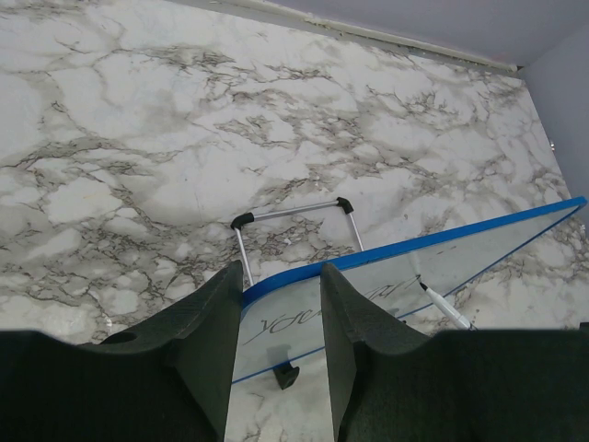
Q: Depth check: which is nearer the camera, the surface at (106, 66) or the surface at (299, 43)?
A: surface at (106, 66)
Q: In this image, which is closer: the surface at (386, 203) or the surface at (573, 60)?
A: surface at (386, 203)
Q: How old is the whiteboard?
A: Can't tell from the photo.
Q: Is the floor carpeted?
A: No, it has a marbled surface.
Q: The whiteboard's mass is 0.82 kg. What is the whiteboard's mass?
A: 0.82 kg
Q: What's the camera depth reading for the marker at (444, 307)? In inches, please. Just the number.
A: 10.5
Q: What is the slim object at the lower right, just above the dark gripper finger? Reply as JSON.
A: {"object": "white marker with a black tip"}
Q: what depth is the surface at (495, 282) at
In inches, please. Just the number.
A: 21.0
